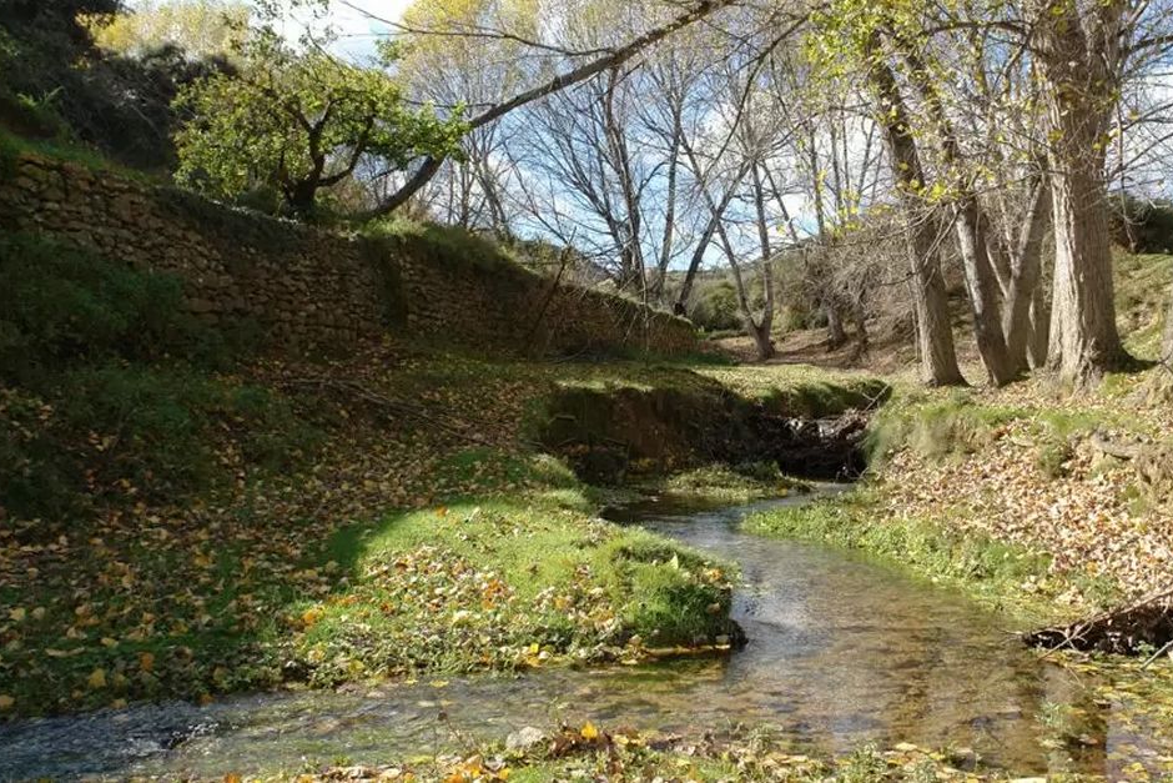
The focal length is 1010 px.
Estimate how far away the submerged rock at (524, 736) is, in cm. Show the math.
Opposite edges: (505, 746), (545, 730)
Physical span ≈ 21.6 cm
Span in the image = √((545 − 505)² + (746 − 730)²) = 43 px
Depth = focal length × physical span / span in the image = 1010 × 21.6 / 43 = 507.3 cm
